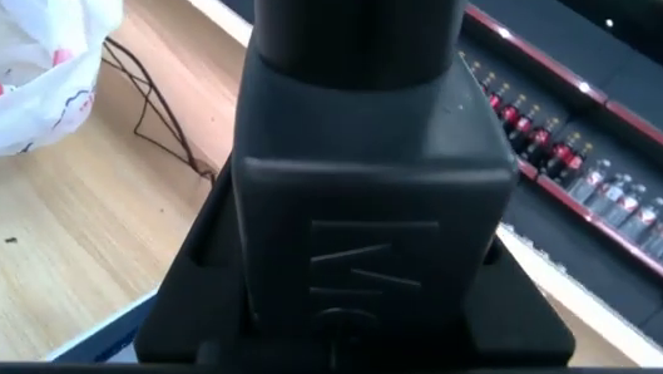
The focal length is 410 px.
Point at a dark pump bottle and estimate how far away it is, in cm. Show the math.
Pixel: (370, 151)
Opposite edges: (235, 136), (504, 137)
Apparent size = sqrt((504 - 235)**2 + (137 - 136)**2) = 269 px
True size ~ 3.8 cm
Distance from the camera = focal length * true size / apparent size = 410 * 3.8 / 269 = 5.8 cm
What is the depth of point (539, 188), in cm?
254.3
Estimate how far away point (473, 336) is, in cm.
6.6
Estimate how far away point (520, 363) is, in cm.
6.5
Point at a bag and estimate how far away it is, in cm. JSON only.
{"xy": [14, 10], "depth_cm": 34.2}
